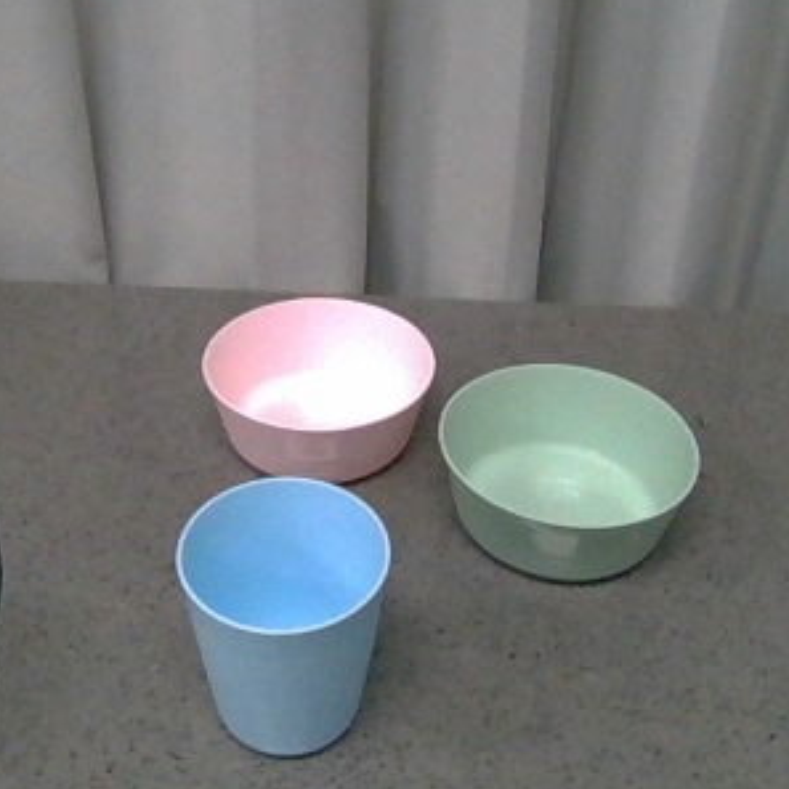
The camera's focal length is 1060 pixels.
Quick one: is the cup at (280, 556) under 15 cm wide? Answer: yes
What's your best estimate of how long the cup at (280, 556) is? Answer: around 10.2 cm
Depth of the cup at (280, 556) from the viewer? Answer: around 42.7 cm
